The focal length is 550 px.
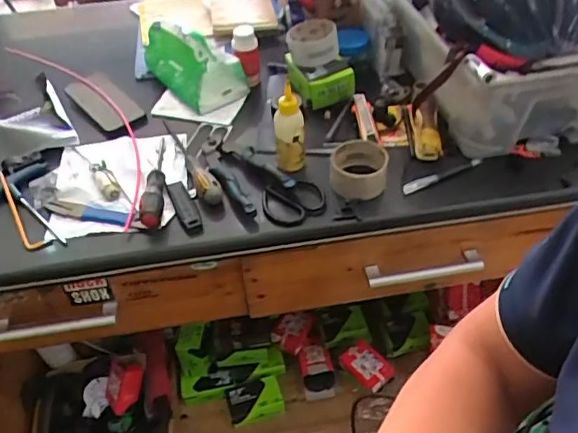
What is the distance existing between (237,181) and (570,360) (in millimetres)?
552

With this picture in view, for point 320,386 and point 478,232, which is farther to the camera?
point 320,386

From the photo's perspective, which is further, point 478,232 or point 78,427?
point 78,427

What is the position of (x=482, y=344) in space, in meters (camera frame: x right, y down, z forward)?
(0.136, 0.090, 0.384)

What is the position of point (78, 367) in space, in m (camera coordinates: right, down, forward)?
(-0.509, 0.365, 1.322)

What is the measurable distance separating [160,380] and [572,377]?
107.7 cm

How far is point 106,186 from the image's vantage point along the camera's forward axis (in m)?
0.794

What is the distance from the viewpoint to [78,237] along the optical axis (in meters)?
0.751

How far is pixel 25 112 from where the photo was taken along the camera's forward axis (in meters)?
0.923

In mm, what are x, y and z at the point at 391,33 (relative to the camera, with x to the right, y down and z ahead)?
(193, -344, 1030)

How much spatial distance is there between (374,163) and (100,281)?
0.455m

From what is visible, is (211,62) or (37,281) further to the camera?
(211,62)

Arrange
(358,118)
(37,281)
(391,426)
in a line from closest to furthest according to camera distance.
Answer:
(391,426) < (37,281) < (358,118)

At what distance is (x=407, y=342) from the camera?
139.1cm

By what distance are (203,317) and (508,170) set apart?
54.0 centimetres

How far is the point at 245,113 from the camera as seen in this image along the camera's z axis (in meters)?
1.039

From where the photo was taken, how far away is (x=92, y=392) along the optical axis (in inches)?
51.58

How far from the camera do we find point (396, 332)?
1.392m

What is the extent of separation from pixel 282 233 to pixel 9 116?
53.1 centimetres

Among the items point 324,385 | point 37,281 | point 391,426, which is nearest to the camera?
point 391,426

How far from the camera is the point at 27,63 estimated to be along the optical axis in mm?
978

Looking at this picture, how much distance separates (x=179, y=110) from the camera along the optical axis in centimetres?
90.7

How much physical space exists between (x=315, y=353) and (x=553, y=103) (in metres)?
0.864
